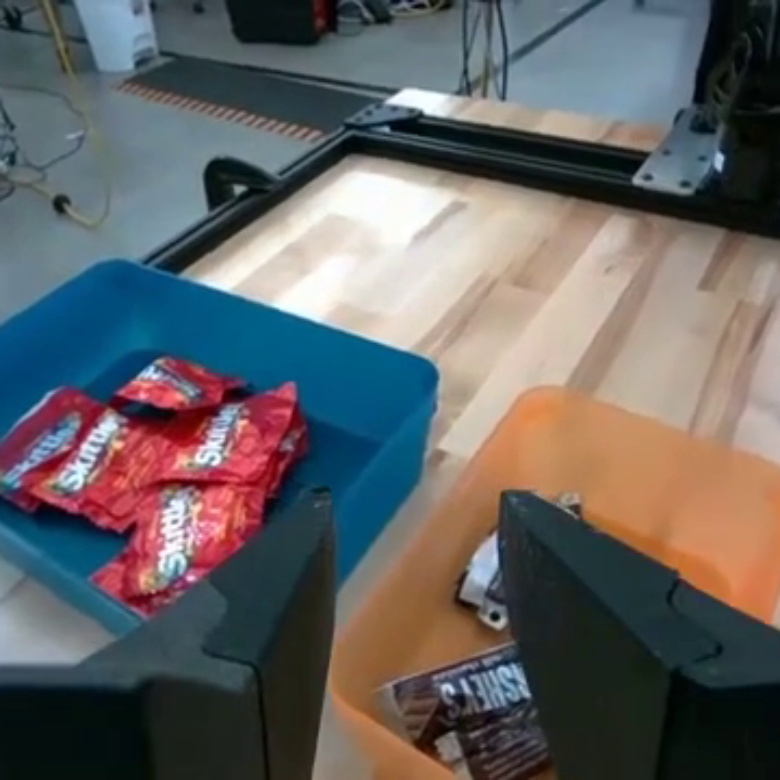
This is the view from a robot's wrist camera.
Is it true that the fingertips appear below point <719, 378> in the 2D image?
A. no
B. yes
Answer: B
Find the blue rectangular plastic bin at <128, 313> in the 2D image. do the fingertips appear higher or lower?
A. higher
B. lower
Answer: B
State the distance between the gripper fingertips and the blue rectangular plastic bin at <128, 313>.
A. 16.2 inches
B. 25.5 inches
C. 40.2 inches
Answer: A
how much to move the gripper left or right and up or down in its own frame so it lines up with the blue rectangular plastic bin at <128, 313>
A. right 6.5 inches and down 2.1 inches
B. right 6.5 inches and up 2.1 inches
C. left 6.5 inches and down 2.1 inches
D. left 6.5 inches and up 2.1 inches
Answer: C
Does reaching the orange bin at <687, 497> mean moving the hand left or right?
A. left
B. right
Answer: B
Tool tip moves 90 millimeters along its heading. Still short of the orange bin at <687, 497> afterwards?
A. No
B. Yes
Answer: B
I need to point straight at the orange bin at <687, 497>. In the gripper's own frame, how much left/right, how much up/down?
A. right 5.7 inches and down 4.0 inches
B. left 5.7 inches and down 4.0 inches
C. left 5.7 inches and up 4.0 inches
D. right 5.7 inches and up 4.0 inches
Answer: A
